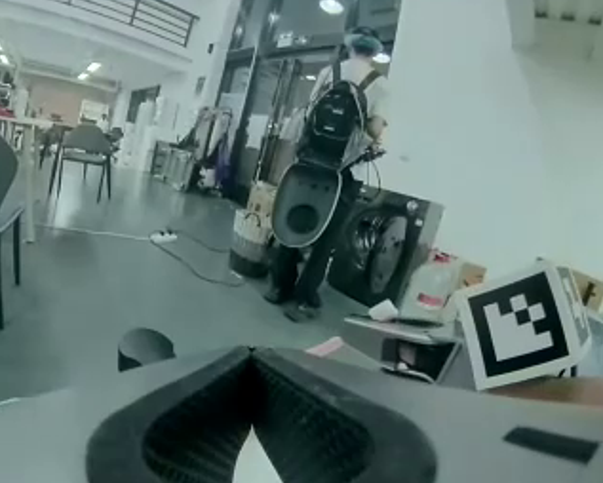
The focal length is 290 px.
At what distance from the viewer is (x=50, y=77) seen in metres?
3.63

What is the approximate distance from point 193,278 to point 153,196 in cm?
223.7

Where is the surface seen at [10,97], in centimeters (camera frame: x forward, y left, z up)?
(296.0, 488.2, 240.2)

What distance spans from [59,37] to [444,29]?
229.70 inches

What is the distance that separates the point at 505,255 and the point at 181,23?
6.55 m

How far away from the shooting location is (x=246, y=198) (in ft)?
14.26

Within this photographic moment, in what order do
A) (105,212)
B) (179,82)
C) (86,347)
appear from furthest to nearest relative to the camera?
1. (179,82)
2. (105,212)
3. (86,347)

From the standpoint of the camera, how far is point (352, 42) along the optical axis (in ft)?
4.66

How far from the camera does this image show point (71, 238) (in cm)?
155.4

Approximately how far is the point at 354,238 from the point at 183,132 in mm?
4334

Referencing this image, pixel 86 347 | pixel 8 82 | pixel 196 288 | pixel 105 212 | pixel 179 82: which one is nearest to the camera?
pixel 86 347

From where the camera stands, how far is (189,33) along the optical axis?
4750 millimetres

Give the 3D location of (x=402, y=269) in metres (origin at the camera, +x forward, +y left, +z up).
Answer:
(1.983, -0.692, -0.193)

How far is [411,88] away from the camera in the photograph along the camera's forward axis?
8.491 feet

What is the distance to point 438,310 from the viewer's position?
1934mm

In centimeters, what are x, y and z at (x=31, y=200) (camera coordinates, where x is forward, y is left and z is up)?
(123.0, 158.7, 21.1)

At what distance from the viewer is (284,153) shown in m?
3.92

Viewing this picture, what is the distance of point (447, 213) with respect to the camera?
97.91 inches

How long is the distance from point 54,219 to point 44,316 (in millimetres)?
1289

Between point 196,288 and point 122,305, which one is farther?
point 196,288

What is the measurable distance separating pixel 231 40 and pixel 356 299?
16.650 ft

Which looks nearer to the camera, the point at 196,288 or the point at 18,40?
the point at 196,288

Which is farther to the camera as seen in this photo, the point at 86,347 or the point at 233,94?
the point at 233,94
